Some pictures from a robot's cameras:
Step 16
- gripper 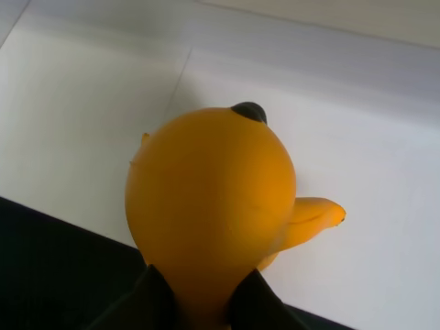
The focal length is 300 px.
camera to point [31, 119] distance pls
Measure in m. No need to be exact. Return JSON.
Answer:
{"answer_m": 0.20}
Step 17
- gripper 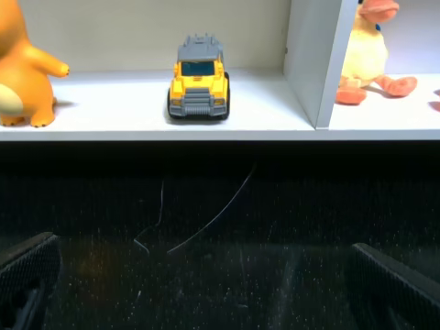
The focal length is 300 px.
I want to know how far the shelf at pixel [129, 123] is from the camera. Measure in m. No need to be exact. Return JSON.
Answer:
{"answer_m": 0.30}
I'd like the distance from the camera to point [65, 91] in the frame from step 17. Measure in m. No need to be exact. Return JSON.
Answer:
{"answer_m": 0.38}
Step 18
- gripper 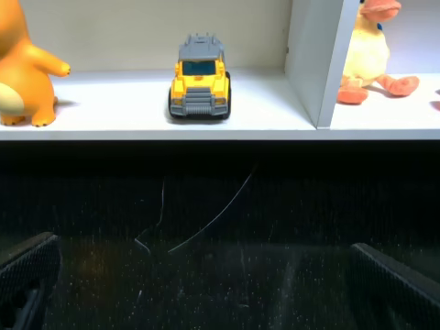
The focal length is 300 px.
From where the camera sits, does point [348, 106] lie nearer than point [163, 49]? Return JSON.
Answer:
{"answer": true}
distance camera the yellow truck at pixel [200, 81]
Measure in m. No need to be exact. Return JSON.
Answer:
{"answer_m": 0.28}
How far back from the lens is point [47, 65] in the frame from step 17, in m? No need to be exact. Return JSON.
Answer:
{"answer_m": 0.28}
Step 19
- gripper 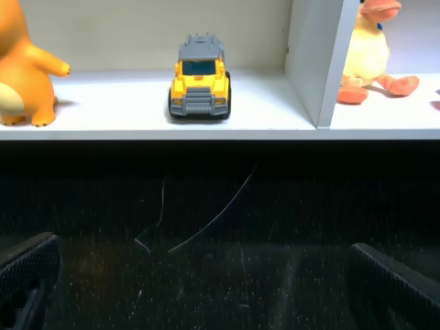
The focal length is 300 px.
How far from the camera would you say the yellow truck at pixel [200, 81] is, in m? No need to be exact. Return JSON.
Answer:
{"answer_m": 0.28}
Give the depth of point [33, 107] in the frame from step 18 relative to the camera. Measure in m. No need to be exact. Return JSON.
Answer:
{"answer_m": 0.29}
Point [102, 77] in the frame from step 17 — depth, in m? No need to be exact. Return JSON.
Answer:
{"answer_m": 0.43}
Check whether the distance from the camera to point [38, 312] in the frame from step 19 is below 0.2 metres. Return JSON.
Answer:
{"answer": true}
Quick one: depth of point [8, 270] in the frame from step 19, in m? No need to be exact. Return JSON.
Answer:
{"answer_m": 0.07}
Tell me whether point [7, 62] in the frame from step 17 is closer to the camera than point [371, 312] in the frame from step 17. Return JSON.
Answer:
{"answer": false}
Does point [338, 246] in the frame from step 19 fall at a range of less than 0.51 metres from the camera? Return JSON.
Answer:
{"answer": true}
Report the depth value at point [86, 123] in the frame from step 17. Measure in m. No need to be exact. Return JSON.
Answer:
{"answer_m": 0.30}
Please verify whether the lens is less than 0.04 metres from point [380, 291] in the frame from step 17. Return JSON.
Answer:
{"answer": false}
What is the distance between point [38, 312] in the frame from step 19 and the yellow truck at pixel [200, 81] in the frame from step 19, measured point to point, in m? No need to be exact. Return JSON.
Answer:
{"answer_m": 0.23}
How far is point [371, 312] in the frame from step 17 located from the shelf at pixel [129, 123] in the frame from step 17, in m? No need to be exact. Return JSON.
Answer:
{"answer_m": 0.27}
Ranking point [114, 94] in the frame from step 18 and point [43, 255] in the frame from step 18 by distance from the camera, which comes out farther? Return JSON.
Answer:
{"answer": "point [114, 94] in the frame from step 18"}
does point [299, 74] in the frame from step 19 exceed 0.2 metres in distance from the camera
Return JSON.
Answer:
{"answer": true}
